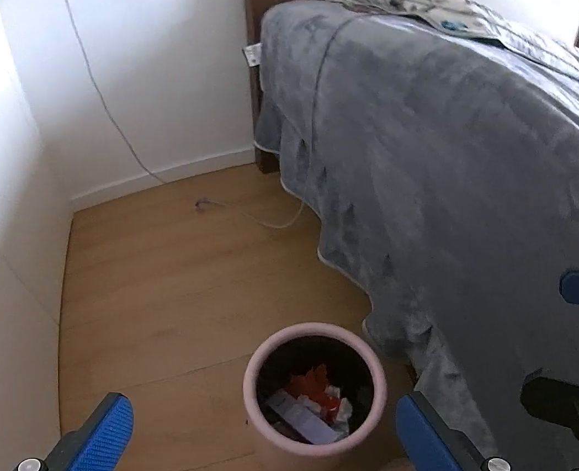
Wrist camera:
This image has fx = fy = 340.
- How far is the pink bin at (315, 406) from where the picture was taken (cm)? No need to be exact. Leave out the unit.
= 48
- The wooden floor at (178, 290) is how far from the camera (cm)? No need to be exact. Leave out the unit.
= 73
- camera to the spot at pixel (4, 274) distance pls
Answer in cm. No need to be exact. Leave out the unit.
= 47
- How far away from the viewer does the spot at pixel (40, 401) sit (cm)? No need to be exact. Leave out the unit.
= 45
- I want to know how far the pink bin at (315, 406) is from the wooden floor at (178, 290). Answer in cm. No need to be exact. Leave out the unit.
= 42
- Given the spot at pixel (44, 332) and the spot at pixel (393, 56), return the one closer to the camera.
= spot at pixel (393, 56)
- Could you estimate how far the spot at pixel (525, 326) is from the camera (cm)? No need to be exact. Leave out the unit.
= 24
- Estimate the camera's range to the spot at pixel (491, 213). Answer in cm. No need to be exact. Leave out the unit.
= 26
